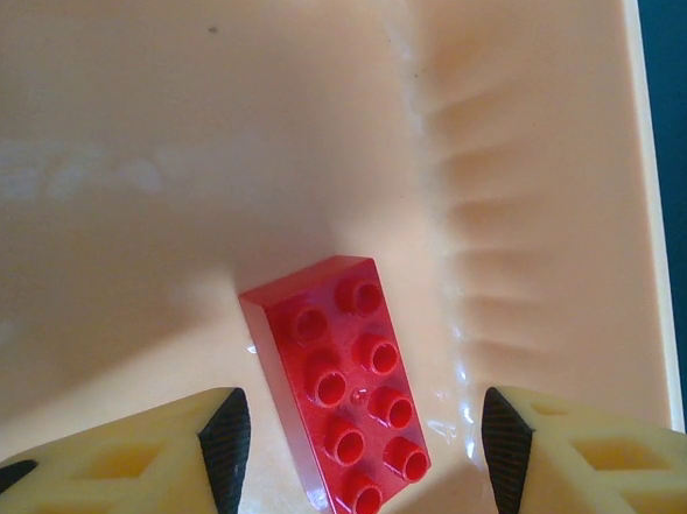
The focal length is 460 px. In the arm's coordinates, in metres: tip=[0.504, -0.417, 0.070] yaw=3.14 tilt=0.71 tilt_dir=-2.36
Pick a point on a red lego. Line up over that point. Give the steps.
Red lego: pixel (321, 325)
Spot straight below the gripper: (332, 390)
Gap right in the picture ≈ -0.002 m
Gap up in the picture ≈ 0.015 m
Picture right, in the arm's axes = (cos(yaw), sin(yaw)) = (cos(3.14), sin(3.14)) = (-1.000, 0.002)
Picture up, in the arm's axes = (-sin(yaw), cos(yaw)) = (-0.002, -1.000)
Move = gap right × picture right + gap up × picture up = -0.002 × (-1.000, 0.002) + 0.015 × (-0.002, -1.000) = (0.002, -0.015) m
Target = tip + move = (0.504, -0.417) + (0.002, -0.015) = (0.506, -0.432) m
Length of the move = √(0.002² + (-0.015)²) = 0.015 m
Lined up to begin with (within 0.02 m)? 0.015 < 0.02, so yes
